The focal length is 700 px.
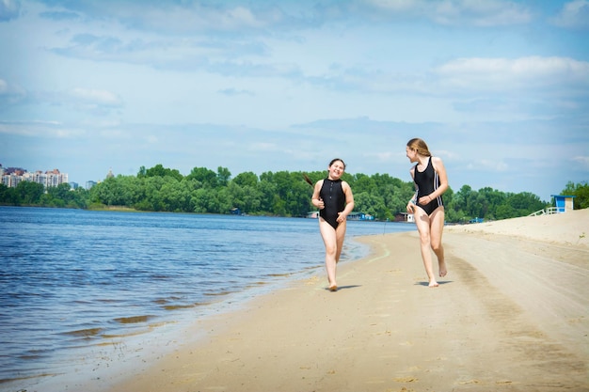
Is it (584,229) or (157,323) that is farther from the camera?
(584,229)

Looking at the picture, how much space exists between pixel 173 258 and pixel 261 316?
17.5m

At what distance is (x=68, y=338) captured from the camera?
938 cm

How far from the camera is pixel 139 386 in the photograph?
6.25 metres

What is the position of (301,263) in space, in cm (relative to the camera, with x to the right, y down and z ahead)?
(25, 241, 2497)

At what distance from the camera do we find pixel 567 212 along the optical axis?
49.3m

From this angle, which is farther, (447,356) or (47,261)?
(47,261)

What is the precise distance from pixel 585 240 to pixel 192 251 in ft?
55.9

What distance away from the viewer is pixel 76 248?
109 feet

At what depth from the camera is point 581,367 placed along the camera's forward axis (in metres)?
5.97

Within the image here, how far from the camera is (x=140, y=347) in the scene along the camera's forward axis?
8.44 meters

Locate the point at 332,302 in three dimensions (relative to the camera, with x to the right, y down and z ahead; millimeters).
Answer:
(613, 1712, 11289)

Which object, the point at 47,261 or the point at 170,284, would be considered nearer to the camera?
the point at 170,284

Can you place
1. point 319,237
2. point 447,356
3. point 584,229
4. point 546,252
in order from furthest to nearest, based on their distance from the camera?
point 319,237
point 584,229
point 546,252
point 447,356

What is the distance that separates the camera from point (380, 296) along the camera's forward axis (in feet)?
38.0

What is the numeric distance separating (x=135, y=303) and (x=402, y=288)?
503 centimetres

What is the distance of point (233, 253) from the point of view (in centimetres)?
3123

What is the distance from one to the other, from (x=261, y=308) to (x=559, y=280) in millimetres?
5472

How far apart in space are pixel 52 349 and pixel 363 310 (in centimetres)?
419

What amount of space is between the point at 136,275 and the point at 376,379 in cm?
1451

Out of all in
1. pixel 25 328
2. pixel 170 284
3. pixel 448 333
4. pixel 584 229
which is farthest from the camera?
pixel 584 229

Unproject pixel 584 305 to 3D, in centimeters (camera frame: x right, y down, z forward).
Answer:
(388, 147, 938)

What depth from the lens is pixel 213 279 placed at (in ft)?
60.7
